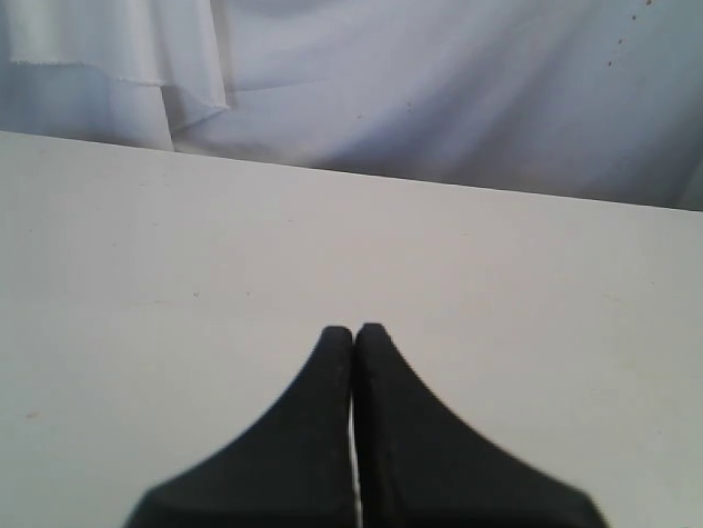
Find out if point column 136, row 352 is farther than 20 centimeters from the camera
(Y/N) Answer: Y
what is distance of point column 582, row 169 to the camera Answer: 86.1 centimeters
Say how far point column 46, row 431 is from point column 136, row 352. Answer: 7.7 centimeters
Depth estimate for point column 671, row 310, please. Answer: 48.7 centimeters
Which of these is closer to the viewer: point column 162, row 162 or point column 46, row 431? Answer: Point column 46, row 431
Give me the depth of point column 291, row 35. Answer: 77.6 centimeters
